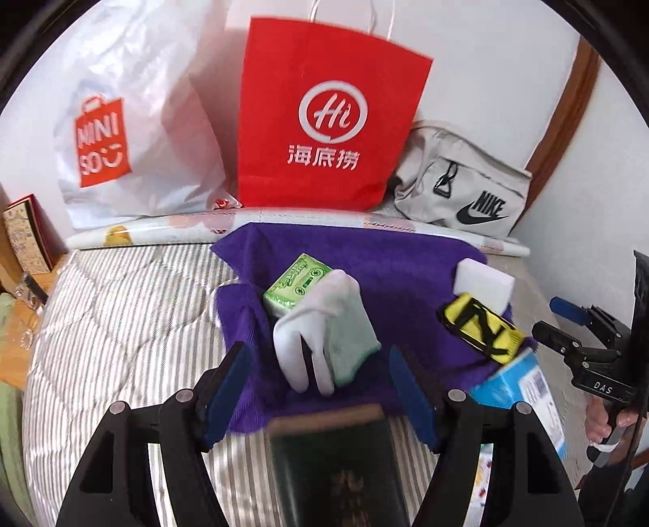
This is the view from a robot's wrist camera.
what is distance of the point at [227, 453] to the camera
15.6 centimetres

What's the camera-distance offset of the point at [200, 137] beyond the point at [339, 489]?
12.8 centimetres

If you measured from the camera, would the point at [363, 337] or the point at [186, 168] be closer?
The point at [363, 337]

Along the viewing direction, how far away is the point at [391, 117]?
26.6 centimetres

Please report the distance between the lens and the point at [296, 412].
15.3 centimetres

